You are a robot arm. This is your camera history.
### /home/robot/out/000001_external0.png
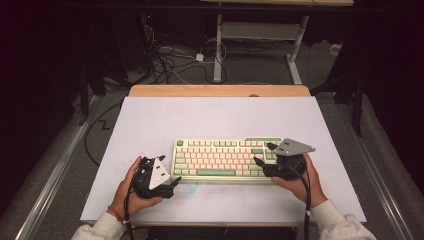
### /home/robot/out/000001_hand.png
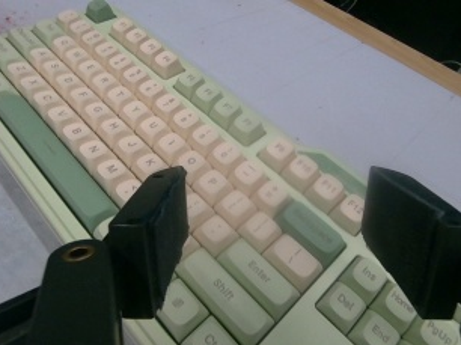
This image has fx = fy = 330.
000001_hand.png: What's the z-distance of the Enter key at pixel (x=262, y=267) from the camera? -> approximately 16.0 centimeters
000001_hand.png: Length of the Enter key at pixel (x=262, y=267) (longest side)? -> approximately 3.9 centimeters
